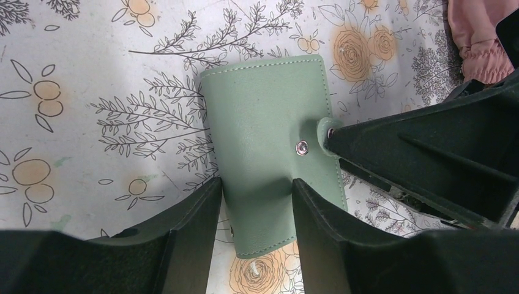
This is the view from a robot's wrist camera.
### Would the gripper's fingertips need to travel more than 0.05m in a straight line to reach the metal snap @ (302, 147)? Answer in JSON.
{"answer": false}

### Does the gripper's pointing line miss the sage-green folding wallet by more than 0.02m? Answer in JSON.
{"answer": true}

